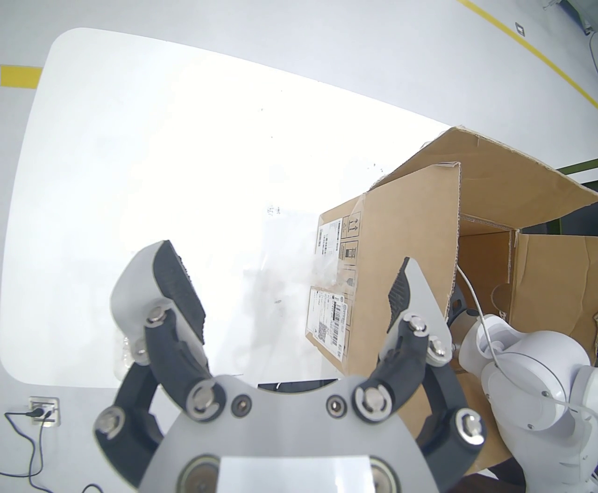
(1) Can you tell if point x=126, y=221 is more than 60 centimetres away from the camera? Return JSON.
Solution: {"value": false}
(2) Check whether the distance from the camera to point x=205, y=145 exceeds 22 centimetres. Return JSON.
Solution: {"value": true}
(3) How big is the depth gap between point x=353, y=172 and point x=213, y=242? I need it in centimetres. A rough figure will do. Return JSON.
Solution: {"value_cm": 8}
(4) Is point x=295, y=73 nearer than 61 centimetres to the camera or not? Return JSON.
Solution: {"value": true}
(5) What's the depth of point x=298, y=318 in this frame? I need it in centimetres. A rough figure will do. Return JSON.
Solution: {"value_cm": 42}
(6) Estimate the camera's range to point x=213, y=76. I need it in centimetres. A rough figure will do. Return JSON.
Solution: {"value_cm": 39}
